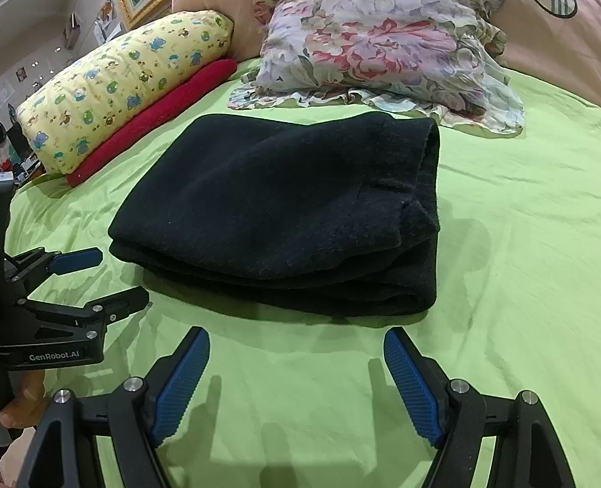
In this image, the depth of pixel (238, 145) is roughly 19.1 cm.
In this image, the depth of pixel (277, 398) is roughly 13.0 cm.
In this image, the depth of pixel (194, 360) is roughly 9.7 cm.
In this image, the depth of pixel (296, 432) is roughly 11.5 cm.
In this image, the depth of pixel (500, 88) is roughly 23.2 cm.
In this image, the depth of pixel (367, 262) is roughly 12.7 cm.
